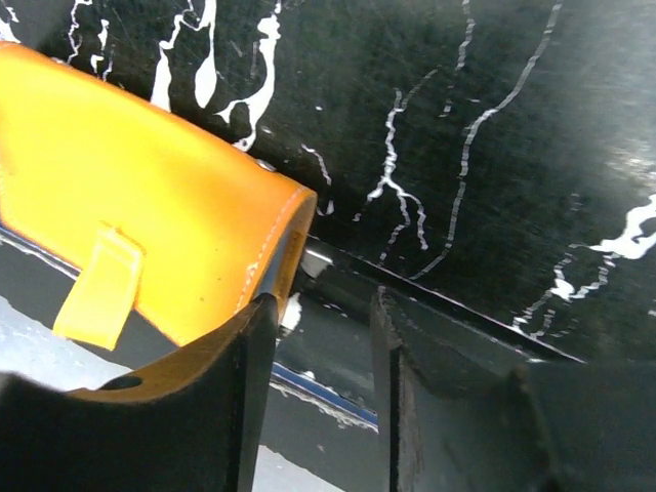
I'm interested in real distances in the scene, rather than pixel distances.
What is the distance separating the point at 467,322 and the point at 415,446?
7.7 cm

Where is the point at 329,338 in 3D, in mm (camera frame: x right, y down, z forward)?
(1, 35, 169)

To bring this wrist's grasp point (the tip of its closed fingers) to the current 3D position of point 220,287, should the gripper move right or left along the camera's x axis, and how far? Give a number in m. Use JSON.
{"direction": "left", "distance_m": 0.030}

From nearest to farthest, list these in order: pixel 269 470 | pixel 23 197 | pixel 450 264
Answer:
pixel 450 264, pixel 23 197, pixel 269 470

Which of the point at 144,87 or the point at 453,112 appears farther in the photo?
the point at 144,87

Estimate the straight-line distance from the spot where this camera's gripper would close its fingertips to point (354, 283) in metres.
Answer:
0.013

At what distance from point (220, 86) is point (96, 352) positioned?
0.543ft

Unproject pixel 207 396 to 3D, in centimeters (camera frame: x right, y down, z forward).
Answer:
(-2.1, 2.6, 7.7)

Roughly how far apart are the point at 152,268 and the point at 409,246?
3.32 inches

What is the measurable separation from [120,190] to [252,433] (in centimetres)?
8.4

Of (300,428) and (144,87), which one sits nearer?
(144,87)

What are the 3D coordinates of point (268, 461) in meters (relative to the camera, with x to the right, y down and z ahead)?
(-0.030, 0.107, 0.220)

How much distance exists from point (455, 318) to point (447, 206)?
1.54 inches

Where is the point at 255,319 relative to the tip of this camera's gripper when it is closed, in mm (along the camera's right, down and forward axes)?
(-17, 1, -29)

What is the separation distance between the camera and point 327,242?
0.144 m

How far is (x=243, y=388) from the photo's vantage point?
103 millimetres

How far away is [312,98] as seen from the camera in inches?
4.86

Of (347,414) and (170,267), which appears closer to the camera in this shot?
(170,267)

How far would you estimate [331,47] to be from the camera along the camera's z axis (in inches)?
4.52

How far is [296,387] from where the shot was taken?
184 millimetres

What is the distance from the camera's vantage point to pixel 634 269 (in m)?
0.111

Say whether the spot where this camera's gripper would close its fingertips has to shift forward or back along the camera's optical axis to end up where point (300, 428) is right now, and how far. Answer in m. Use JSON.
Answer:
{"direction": "forward", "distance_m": 0.046}

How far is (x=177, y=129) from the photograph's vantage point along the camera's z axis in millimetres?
132

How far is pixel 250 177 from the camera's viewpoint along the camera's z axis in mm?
127

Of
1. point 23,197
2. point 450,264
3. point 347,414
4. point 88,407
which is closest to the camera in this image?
point 88,407

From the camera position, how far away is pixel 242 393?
10.3cm
